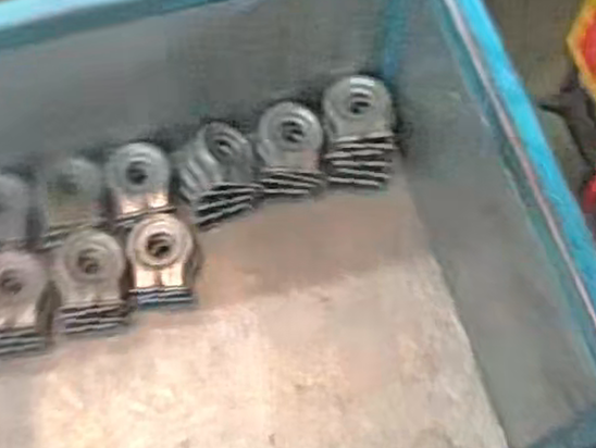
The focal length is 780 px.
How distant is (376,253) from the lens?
1.157 m

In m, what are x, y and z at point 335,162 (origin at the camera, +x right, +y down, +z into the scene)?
(0.055, -0.091, 1.150)

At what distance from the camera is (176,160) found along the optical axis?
3.754 ft

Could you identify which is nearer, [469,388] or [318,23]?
[469,388]

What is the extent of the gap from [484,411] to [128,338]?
492 millimetres

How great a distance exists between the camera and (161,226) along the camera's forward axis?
1.108 metres

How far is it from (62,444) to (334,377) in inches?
14.72

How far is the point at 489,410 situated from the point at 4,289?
68.0cm

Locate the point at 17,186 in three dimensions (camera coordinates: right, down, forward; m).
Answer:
(-0.415, -0.056, 1.139)

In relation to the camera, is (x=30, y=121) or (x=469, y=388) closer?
(x=469, y=388)

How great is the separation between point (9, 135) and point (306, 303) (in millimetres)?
523

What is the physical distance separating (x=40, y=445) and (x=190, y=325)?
0.825ft

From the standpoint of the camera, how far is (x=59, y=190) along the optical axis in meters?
1.132

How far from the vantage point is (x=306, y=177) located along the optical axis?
1.150 m

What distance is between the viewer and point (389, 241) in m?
1.159

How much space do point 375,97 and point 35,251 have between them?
542 millimetres

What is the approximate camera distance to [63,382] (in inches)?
41.20

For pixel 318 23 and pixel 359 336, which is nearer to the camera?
pixel 359 336

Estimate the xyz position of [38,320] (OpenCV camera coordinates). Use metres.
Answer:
(-0.356, 0.132, 1.055)

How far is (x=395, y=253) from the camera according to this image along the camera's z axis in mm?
1158

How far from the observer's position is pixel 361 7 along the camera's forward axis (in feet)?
3.904
